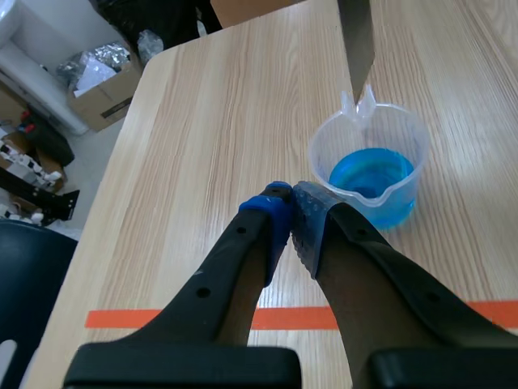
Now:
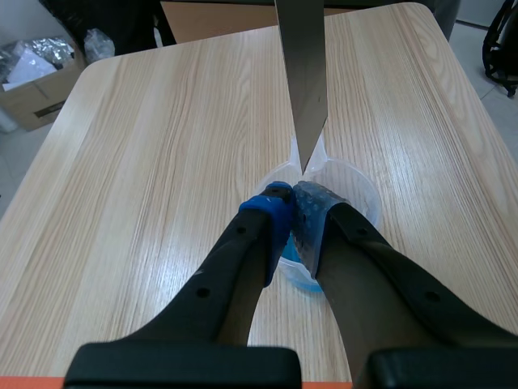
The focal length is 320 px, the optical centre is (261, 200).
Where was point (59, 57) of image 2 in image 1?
[117, 61]
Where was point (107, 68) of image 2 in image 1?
[166, 59]
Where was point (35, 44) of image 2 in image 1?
[97, 52]
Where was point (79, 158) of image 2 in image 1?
[153, 138]
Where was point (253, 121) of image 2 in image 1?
[304, 87]
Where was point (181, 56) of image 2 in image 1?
[232, 37]
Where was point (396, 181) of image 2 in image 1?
[447, 125]
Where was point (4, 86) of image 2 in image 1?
[75, 93]
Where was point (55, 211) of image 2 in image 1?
[138, 183]
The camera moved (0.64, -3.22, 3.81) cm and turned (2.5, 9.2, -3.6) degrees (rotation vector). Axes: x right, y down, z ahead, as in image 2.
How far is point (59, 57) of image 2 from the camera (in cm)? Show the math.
In image 1: (117, 61)
Lens distortion: small
Corrected for the turn = (117, 61) rotated by (-2.5, -9.2, 3.6) degrees = (63, 55)
Parallax in x = 63 - 59 = 4 px, too small to triangulate
Depth ≈ 181.9 cm
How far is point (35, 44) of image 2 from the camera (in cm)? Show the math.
In image 1: (97, 52)
Lens distortion: small
Corrected for the turn = (97, 52) rotated by (-2.5, -9.2, 3.6) degrees = (41, 42)
Parallax in x = 41 - 35 = 6 px, too small to triangulate
Depth ≈ 184.2 cm
